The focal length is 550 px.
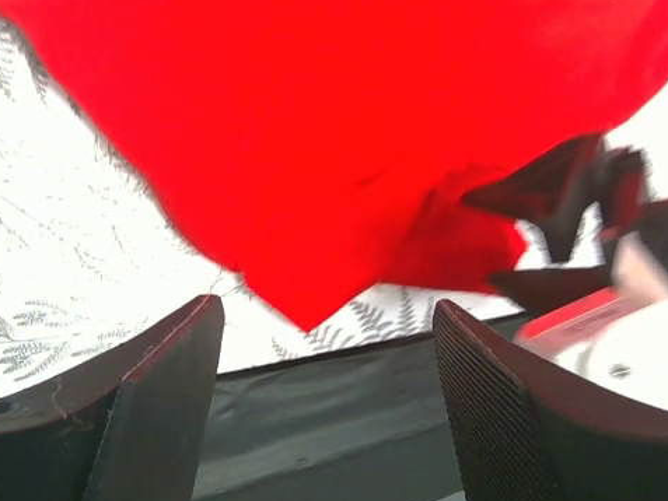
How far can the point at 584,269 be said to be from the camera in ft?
0.99

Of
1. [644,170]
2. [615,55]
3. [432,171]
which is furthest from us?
[615,55]

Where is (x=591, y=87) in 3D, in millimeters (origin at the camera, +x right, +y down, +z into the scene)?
(186, -118, 395)

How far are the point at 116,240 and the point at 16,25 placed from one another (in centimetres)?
9.9

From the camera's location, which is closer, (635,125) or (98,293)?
(98,293)

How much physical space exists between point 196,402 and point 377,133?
0.717 ft

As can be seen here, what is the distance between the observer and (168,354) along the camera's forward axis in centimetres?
10.3

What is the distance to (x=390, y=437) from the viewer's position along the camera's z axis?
0.35m

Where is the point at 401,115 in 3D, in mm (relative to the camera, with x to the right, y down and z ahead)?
(39, -78, 317)

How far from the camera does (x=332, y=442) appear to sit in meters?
0.33

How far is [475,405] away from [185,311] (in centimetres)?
6.9

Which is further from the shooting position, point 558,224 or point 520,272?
point 520,272

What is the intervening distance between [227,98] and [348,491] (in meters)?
0.25

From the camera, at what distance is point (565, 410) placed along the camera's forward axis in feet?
0.24

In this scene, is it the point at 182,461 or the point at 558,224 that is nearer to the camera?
the point at 182,461

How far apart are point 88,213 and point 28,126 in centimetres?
4.5

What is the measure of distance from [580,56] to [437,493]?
32.2 centimetres

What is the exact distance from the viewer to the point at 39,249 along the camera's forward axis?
243 mm

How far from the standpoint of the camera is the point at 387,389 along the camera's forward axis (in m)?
0.35

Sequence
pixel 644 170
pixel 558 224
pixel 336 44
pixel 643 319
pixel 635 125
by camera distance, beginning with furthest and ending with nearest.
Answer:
pixel 635 125 → pixel 336 44 → pixel 644 170 → pixel 558 224 → pixel 643 319

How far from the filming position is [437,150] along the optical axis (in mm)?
333

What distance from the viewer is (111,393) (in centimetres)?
8.2

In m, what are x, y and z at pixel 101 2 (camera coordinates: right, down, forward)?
(-0.101, -0.108, 0.235)
